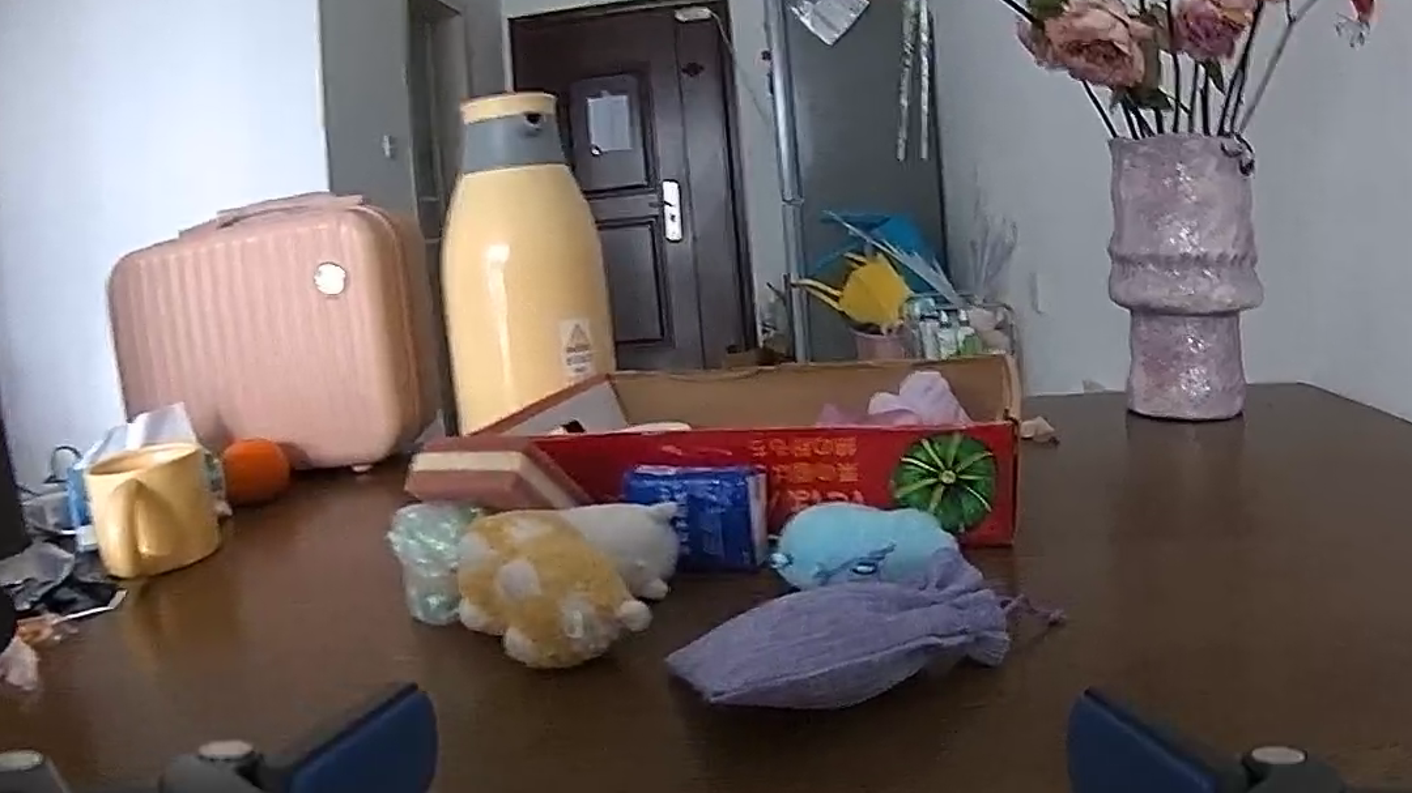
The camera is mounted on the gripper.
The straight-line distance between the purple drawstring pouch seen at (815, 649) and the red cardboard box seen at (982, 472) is 207 mm.
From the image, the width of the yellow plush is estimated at 59 mm.
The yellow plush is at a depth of 402 mm.
